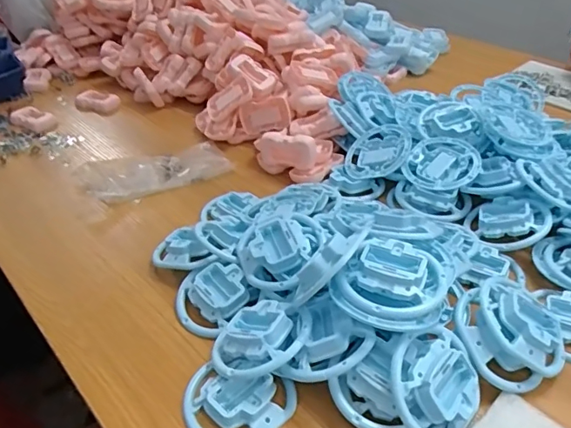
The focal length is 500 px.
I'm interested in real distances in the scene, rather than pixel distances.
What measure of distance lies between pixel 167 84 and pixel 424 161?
55.0 cm

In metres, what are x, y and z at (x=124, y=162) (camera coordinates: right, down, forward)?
(-0.267, -0.086, 0.820)

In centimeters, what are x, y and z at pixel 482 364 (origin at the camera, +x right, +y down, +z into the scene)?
(18.4, 14.0, 46.3)

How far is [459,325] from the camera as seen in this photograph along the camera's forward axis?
481mm

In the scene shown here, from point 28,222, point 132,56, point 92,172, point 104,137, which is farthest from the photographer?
point 132,56

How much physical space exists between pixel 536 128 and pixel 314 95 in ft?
1.12

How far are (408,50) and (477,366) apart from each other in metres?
0.80

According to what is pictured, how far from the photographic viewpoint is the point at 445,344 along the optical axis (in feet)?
1.48

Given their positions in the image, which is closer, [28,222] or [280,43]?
[28,222]

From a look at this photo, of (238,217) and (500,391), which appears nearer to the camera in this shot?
(500,391)

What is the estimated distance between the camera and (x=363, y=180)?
727mm

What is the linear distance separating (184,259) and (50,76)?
75.6cm

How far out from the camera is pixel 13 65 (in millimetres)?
1064

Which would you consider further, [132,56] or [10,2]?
[10,2]

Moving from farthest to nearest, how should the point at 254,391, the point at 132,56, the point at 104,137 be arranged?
the point at 132,56 → the point at 104,137 → the point at 254,391

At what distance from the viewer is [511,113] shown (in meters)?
0.74

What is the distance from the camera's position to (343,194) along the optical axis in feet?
2.39

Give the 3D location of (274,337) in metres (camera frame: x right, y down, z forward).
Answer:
(-0.010, 0.115, 0.461)

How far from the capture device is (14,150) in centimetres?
85.6

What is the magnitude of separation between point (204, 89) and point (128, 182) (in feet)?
1.01

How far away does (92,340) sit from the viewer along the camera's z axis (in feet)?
1.76

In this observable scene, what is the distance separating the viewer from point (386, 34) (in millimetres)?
1104

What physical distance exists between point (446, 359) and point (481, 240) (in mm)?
240
